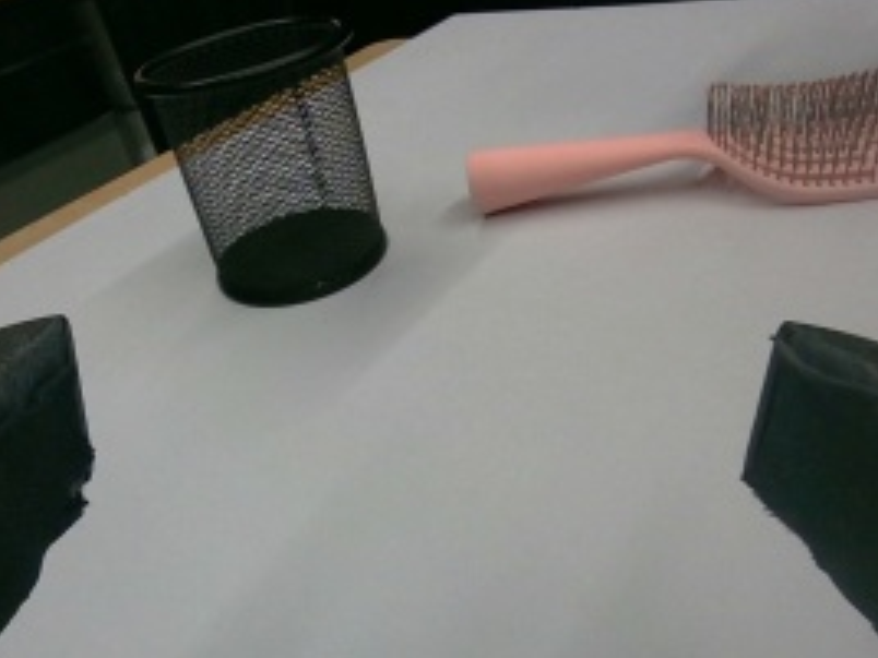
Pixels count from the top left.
1. Which one is more distant from the lens: the handle or the cup?
the handle
2. What's the actual width across the cup (m)? A rough figure will do.
0.08 meters
3. Longest side of the cup — how long (m)? A rough figure will do.
0.12 meters
